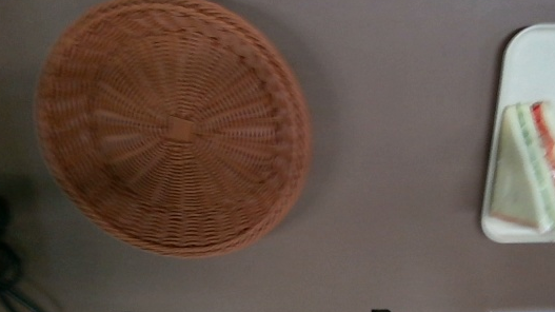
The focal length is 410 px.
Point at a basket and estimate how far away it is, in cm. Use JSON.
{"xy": [174, 128], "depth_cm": 47.8}
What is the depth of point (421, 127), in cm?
48.5
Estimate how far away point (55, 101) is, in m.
0.433
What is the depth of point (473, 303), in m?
0.572
